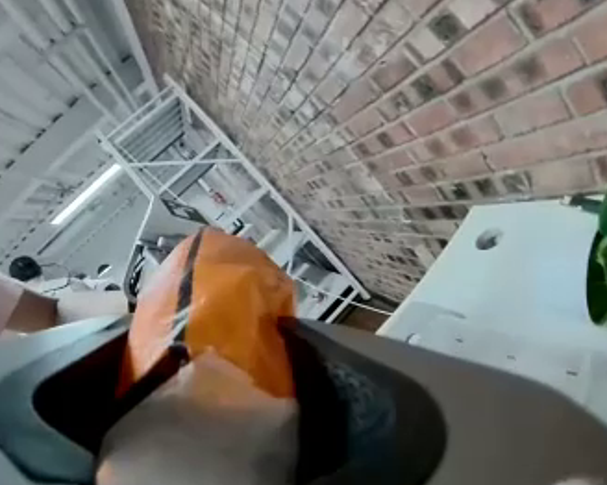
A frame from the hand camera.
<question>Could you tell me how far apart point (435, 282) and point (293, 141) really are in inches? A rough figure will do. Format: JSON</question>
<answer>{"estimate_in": 28}</answer>
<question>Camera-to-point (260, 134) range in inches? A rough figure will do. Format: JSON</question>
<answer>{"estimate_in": 46}</answer>
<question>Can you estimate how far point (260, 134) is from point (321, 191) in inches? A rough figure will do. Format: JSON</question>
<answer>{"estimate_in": 15}</answer>
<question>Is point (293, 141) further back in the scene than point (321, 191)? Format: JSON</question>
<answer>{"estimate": false}</answer>
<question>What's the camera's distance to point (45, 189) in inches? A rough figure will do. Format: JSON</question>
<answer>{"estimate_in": 88}</answer>
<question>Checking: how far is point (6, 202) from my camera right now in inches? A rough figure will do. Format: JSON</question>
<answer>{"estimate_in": 72}</answer>
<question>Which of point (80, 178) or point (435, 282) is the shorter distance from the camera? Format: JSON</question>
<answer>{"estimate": "point (435, 282)"}</answer>
